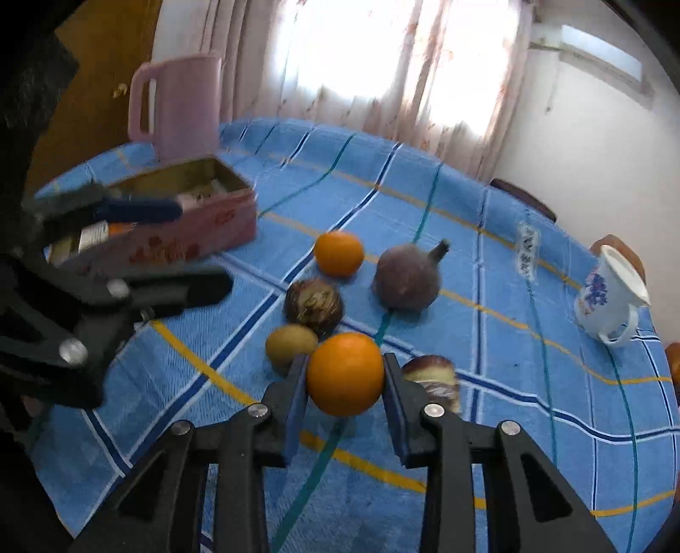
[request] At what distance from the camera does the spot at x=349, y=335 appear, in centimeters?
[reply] The camera is 11.3 cm from the spot at x=349, y=335.
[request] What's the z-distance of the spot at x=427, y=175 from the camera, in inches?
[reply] Roughly 13.2 in from the viewpoint.
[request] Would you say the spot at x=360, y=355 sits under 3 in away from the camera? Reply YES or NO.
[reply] NO
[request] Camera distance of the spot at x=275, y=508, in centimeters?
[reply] It's roughly 8.4 cm from the lens.
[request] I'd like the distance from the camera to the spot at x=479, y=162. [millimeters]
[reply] That's 1764 mm.
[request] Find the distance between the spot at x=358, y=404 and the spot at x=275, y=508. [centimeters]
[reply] Around 6.5 cm.
